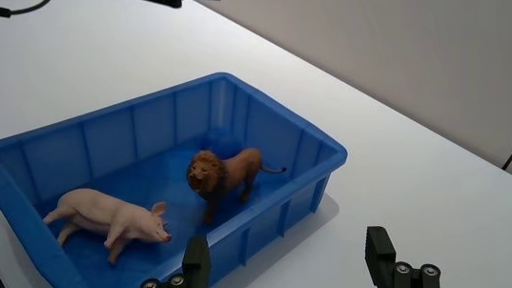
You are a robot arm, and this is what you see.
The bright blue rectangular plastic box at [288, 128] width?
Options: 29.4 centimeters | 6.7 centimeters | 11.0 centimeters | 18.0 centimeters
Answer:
18.0 centimeters
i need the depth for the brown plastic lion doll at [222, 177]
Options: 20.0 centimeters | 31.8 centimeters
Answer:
31.8 centimeters
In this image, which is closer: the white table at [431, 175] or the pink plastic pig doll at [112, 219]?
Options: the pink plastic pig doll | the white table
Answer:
the pink plastic pig doll
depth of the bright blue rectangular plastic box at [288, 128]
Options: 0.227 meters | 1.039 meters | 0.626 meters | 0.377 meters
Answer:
0.377 meters
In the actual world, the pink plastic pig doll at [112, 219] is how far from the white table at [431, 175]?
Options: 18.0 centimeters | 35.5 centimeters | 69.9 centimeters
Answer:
35.5 centimeters
